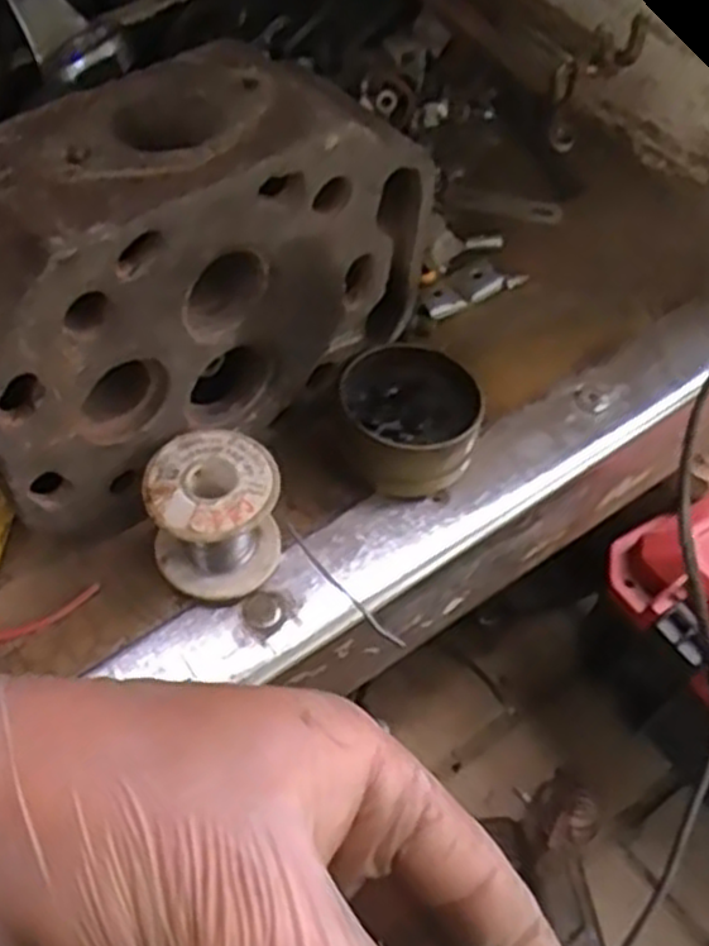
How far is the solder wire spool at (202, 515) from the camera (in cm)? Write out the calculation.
Opposite edges: (213, 428), (213, 602)
Physical size ≈ 7.4 cm
Size in the image = 602 - 428 = 174 px
Focal length ≈ 920 px
Depth = focal length * physical size / size in the image = 920 * 7.4 / 174 = 39.1 cm
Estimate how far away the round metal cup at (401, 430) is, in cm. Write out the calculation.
Opposite edges: (407, 344), (407, 499)
Physical size ≈ 7.2 cm
Size in the image = 499 - 344 = 155 px
Depth = focal length * physical size / size in the image = 920 * 7.2 / 155 = 42.7 cm
